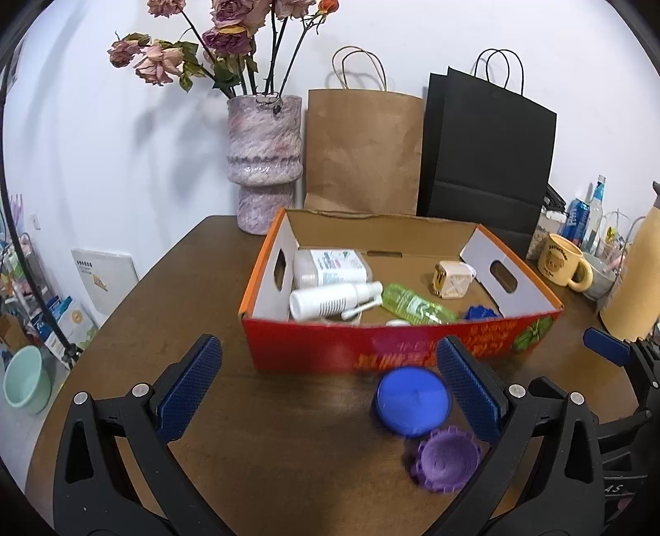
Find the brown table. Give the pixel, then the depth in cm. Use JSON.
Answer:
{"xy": [256, 412], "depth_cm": 17.1}

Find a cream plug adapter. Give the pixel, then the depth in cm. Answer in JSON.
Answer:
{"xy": [449, 280], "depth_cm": 29.4}

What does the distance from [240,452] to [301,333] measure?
0.347 ft

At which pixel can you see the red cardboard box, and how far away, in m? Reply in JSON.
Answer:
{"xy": [395, 346], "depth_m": 0.185}

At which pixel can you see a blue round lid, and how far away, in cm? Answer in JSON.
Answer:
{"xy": [412, 405], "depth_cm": 16.8}

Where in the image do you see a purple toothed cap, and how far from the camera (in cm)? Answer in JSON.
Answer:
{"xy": [446, 458], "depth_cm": 12.6}

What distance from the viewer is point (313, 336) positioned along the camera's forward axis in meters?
0.174

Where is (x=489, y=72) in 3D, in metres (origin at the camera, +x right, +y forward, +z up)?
(0.334, 0.332, 0.390)

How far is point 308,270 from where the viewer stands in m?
0.271

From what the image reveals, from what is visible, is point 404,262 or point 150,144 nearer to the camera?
point 404,262

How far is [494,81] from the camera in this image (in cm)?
34.1

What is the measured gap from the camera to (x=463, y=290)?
0.304 m

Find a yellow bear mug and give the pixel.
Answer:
[563,266]

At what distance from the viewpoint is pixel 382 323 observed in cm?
26.6

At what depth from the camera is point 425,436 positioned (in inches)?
6.12

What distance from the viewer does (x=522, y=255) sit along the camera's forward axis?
0.410 meters

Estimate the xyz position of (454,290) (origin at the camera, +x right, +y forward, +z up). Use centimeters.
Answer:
(16.5, 30.2, -3.8)

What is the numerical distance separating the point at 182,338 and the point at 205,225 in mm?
301

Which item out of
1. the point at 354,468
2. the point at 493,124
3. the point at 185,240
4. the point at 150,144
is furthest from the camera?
the point at 150,144

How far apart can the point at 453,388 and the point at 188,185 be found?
23.51 inches

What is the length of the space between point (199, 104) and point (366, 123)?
1.142 ft

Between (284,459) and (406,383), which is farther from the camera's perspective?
(406,383)

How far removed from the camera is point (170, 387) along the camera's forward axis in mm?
63
